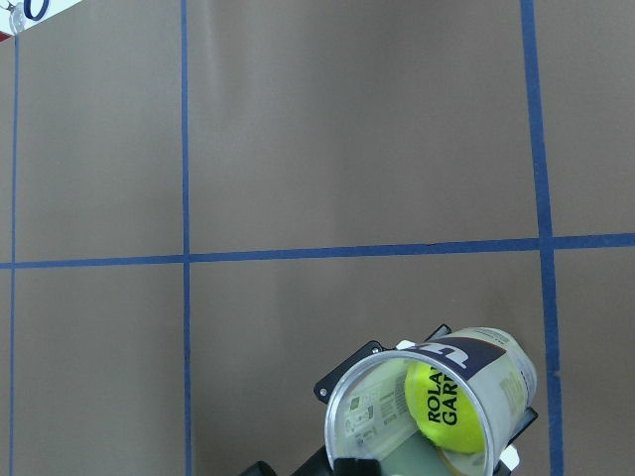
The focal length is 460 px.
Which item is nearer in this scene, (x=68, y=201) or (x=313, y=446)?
(x=313, y=446)

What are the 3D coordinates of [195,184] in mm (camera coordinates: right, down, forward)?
(-150, -64, 566)

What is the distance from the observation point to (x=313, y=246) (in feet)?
1.572

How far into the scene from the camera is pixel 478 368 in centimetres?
22.9

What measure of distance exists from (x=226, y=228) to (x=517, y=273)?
0.318 metres

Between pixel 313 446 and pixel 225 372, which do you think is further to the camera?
pixel 225 372

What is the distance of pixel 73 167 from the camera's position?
2.273 ft

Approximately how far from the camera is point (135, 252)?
617 mm

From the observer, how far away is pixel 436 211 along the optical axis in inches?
16.37

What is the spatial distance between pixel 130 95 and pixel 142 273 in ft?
0.809

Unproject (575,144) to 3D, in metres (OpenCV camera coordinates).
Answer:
(0.205, -0.073, 0.362)

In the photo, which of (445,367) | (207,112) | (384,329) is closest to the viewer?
(445,367)

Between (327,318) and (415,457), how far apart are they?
0.667ft

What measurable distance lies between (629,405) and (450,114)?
271 mm

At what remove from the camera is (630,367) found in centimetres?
33.9

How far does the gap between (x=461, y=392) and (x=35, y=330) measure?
72.1cm

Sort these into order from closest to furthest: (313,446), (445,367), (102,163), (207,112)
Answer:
(445,367)
(313,446)
(207,112)
(102,163)

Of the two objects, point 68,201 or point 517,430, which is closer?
point 517,430

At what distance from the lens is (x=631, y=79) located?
0.345 m

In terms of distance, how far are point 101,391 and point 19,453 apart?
0.245 meters

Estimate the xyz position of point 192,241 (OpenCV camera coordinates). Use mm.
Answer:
(-154, 6, 564)

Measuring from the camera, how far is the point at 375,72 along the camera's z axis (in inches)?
17.74

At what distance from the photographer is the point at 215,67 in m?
0.556
